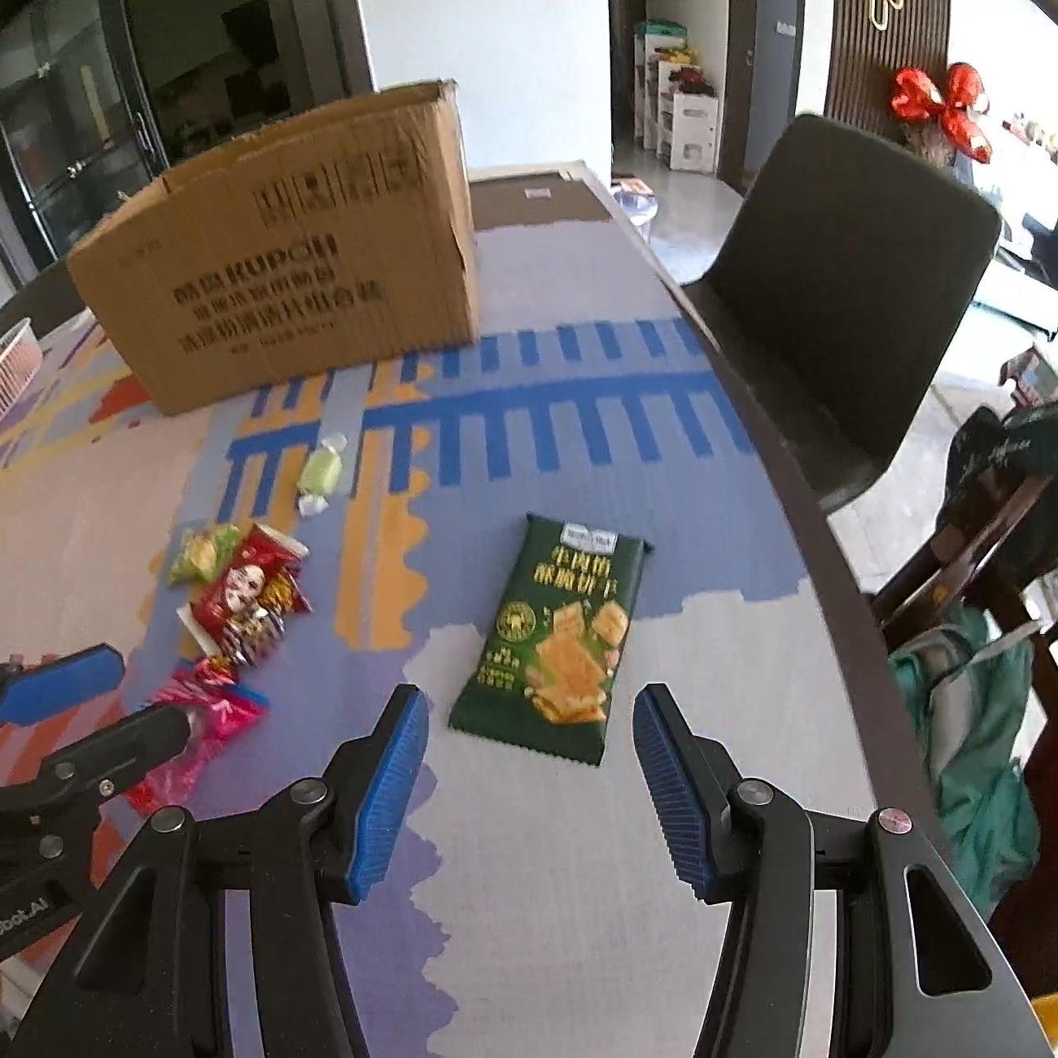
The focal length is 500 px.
The dark green cracker packet near <539, 684>: how long (centimeters)? Just the number.
=> 8.4
How much is the width of the dark green cracker packet near <539, 684> (centimeters)? Just the number.
=> 4.6
Range to the dark green cracker packet near <539, 684> (centimeters)? Just the number.
=> 16.4
